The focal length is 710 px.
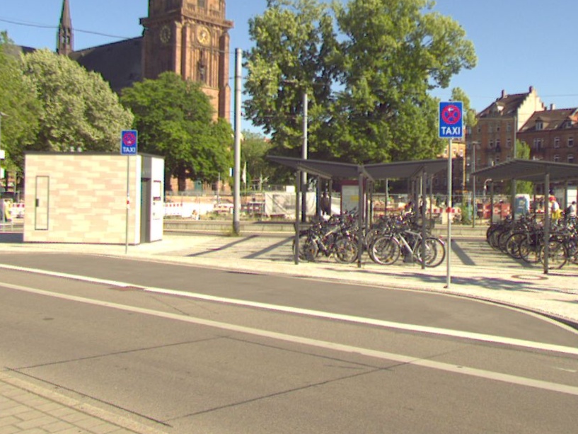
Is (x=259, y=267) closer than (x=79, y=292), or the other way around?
(x=79, y=292)

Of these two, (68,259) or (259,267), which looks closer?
(259,267)

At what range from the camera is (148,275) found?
14.6 metres

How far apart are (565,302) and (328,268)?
6.54m

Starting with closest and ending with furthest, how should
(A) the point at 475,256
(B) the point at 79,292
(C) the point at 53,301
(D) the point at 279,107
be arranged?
1. (C) the point at 53,301
2. (B) the point at 79,292
3. (A) the point at 475,256
4. (D) the point at 279,107

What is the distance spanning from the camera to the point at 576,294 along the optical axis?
12632 millimetres

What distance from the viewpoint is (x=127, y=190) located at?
22297mm

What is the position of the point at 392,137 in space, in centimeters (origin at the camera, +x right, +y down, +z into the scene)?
(873, -648, 5874)

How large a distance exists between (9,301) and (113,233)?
12.0 m

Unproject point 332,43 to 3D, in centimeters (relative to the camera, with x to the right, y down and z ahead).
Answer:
(419, -1637, 6776)

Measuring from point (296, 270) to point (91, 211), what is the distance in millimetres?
9206

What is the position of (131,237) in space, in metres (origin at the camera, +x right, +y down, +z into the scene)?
(-4.87, 0.61, 22.25)

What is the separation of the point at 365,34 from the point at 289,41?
7.02m

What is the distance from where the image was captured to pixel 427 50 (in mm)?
62790

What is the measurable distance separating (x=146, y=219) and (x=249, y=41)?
1590 inches

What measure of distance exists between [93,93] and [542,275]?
66.6m

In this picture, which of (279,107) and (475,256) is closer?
(475,256)

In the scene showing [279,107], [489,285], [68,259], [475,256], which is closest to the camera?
[489,285]

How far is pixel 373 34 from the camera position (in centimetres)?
5920

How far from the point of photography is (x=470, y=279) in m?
14.9

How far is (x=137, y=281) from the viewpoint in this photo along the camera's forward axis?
1367 cm

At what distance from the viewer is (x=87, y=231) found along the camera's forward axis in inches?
883

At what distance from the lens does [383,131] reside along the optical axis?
5813cm
